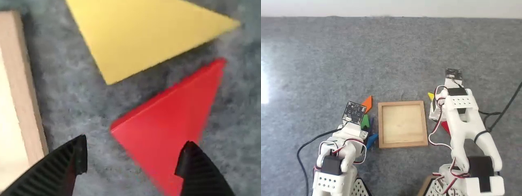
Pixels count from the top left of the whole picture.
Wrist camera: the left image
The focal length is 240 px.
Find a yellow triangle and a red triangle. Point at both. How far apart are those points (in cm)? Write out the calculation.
Yellow triangle: at (137, 25), depth ≈ 11.6 cm
Red triangle: at (169, 127), depth ≈ 13.2 cm
Offset across the image ≈ 5.4 cm
Depth offset = 13.2 - 11.6 = 1.6 cm
Distance = √(offset across the image² + depth offset²) = √(5.4² + 1.6²) = 5.6 cm
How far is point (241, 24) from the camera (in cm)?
11.7
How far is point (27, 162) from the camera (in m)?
0.153
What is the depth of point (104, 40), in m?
0.118
